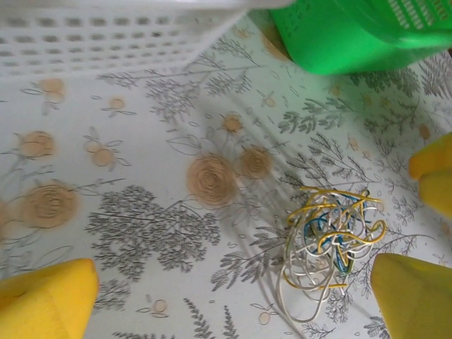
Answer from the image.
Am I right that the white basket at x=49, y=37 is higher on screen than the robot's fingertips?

Yes.

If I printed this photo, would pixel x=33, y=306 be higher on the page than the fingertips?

No.

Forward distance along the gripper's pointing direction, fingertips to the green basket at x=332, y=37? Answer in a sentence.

The along-axis distance from the fingertips to the green basket at x=332, y=37 works out to 18.1 centimetres.

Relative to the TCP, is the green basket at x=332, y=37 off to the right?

Yes

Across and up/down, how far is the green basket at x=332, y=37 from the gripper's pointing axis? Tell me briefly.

Go 8.3 centimetres right and 7.2 centimetres up.

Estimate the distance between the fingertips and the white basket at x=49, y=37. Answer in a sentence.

Measured from the fingertips, the white basket at x=49, y=37 is 13.3 centimetres away.

